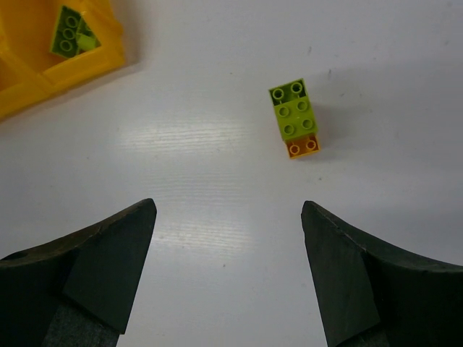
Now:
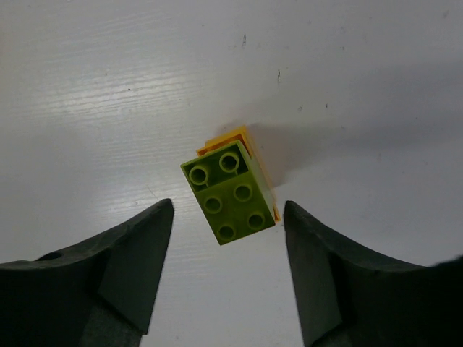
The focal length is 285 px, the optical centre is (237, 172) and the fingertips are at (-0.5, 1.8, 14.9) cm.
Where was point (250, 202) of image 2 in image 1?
[305, 111]
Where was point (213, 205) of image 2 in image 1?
[283, 112]
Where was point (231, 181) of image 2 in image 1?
[296, 99]
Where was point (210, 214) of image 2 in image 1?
[281, 117]
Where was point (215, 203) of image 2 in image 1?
[284, 111]
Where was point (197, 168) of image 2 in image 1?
[278, 89]
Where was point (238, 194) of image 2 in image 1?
[298, 107]
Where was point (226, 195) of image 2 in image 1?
[292, 107]
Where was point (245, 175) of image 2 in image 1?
[303, 97]
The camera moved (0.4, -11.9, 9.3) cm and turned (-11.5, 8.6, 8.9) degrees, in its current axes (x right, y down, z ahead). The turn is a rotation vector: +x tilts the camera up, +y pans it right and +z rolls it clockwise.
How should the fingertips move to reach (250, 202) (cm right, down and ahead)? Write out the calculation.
Match in image 1: (305, 111)
Lens distortion: small
Corrected for the turn = (305, 111) rotated by (11.5, -8.6, -8.9) degrees = (249, 43)
Parallax in y = 43 - 202 = -159 px
Pixels from centre = 43 - 172 = -129 px
Depth = (focal length · move down - pixels from centre · move ahead) / parallax = (285 · (-11.9) - (-129) · 9.3) / (-159) = (-3391.5 - (-1199.7)) / (-159) = -2191.8 / (-159) = 13.8 cm
Right of the camera = (x - centre x) · depth / focal length = (250 - 237) · 13.8 / 285 = 0.6 cm
Down from the camera = (y - centre y) · depth / focal length = (202 - 172) · 13.8 / 285 = 1.5 cm
Offset = (right, down, depth) - fingertips = (0.6, 1.5, 13.8) - (-0.5, 1.8, 14.9) = (1.1, -0.3, -1.1) cm
Is that point where the fingertips would close? maybe
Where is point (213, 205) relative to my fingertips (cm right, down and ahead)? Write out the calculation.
Match in image 1: (283, 112)
Lens distortion: small
Corrected for the turn = (283, 112) rotated by (11.5, -8.6, -8.9) degrees = (227, 46)
Parallax in y = 46 - 205 = -159 px
Pixels from centre = 46 - 172 = -126 px
Depth = (focal length · move down - pixels from centre · move ahead) / parallax = (285 · (-11.9) - (-126) · 9.3) / (-159) = (-3391.5 - (-1171.8)) / (-159) = -2219.7 / (-159) = 14.0 cm
Right of the camera = (x - centre x) · depth / focal length = (213 - 237) · 14.0 / 285 = -1.2 cm
Down from the camera = (y - centre y) · depth / focal length = (205 - 172) · 14.0 / 285 = 1.6 cm
Offset = (right, down, depth) - fingertips = (-1.2, 1.6, 14.0) - (-0.5, 1.8, 14.9) = (-0.7, -0.2, -0.9) cm
Is that point where the fingertips would close? yes
